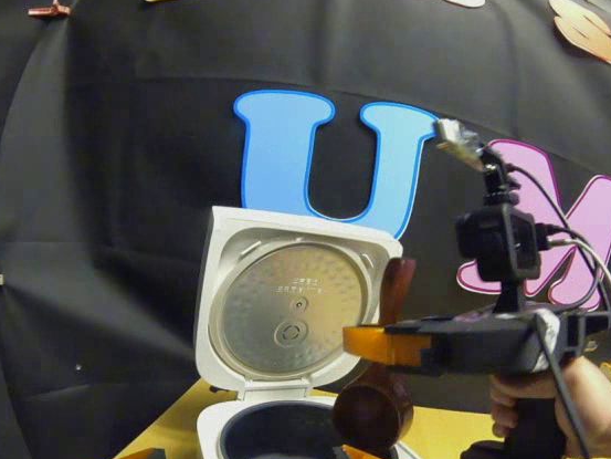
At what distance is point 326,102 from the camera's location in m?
0.56

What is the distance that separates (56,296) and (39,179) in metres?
0.28

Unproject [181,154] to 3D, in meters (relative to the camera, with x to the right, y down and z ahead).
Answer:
(-0.211, -0.158, 0.589)

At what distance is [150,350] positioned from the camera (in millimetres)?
683

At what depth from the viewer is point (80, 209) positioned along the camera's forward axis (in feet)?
1.99

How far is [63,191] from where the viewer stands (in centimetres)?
58.6

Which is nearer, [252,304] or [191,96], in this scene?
[252,304]

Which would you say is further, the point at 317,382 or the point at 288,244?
the point at 317,382

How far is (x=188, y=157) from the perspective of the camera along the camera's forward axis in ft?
1.94

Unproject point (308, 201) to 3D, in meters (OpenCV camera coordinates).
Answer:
(0.006, -0.053, 0.593)

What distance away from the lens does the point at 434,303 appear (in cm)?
61.0

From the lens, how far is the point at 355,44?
546 millimetres

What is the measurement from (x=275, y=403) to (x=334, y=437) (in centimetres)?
10.7

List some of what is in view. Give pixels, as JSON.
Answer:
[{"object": "wooden spoon", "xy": [372, 414]}]

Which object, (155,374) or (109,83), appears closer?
(109,83)

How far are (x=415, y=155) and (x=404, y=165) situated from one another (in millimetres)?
28

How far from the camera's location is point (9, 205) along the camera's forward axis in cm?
51.5

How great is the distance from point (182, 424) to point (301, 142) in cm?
57.7
